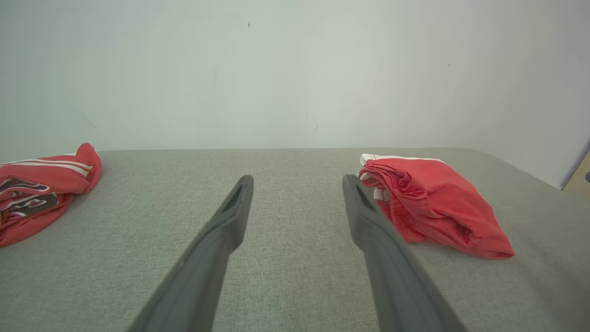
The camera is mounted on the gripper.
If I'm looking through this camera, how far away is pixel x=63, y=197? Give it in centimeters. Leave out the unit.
26.3
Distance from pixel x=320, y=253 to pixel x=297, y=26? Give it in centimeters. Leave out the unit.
51.9
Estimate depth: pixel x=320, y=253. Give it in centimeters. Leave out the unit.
23.6
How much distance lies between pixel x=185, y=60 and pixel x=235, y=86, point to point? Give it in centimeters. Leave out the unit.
12.5
